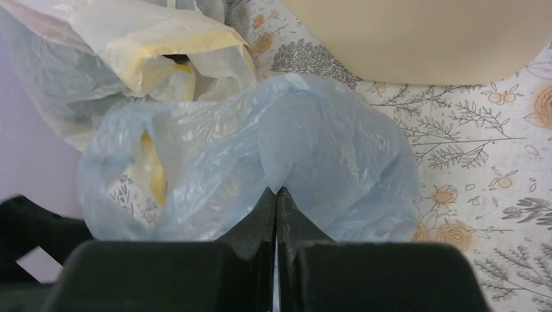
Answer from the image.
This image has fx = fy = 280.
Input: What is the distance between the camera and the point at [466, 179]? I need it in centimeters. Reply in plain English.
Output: The distance between the camera and the point at [466, 179] comes out to 25.6 cm.
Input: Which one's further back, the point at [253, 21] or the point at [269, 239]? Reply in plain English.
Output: Measured from the camera, the farther of the point at [253, 21] and the point at [269, 239] is the point at [253, 21].
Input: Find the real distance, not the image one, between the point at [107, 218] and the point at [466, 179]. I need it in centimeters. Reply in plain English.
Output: The distance separating the point at [107, 218] and the point at [466, 179] is roughly 32.7 cm.
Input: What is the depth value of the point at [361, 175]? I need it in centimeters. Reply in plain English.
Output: The scene depth at the point at [361, 175] is 18.0 cm.
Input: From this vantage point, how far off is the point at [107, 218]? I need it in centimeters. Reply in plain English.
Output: Relative to the camera, the point at [107, 218] sits at a depth of 24.8 cm.
